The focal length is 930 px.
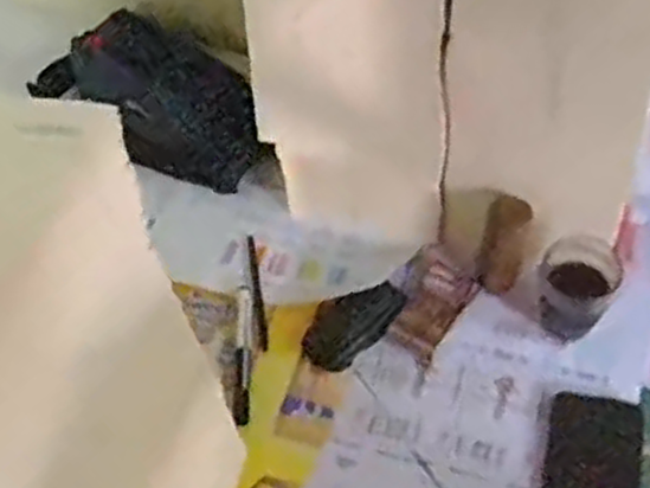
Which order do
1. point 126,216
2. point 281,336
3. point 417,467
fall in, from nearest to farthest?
1. point 126,216
2. point 417,467
3. point 281,336

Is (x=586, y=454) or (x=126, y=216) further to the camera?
(x=586, y=454)

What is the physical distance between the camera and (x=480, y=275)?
0.914 metres

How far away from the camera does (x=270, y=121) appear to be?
880mm

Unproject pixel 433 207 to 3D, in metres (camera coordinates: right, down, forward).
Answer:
(0.105, -0.034, 0.902)

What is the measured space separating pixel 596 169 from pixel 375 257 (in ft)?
0.776

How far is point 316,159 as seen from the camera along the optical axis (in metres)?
0.907

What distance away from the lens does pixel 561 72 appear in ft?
2.554

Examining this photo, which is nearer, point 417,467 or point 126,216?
point 126,216

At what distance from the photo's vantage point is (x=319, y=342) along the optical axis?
0.895 m

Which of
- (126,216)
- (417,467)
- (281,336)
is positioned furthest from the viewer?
(281,336)

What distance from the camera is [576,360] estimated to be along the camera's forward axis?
87.3cm

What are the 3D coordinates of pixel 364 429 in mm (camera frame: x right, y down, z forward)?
(36, 171, 849)

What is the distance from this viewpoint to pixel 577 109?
2.618 feet

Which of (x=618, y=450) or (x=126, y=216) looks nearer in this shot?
(x=126, y=216)

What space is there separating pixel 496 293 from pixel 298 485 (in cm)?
27.2

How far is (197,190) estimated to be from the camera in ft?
3.273

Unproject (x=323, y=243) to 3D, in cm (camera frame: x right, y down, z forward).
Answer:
(-0.2, 0.0, 97.3)

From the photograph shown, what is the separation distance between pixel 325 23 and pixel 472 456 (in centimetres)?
39.7

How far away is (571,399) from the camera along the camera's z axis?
84.0cm

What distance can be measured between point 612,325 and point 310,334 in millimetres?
289

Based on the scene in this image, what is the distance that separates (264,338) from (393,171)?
0.205 meters

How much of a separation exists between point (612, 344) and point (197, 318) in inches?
15.77
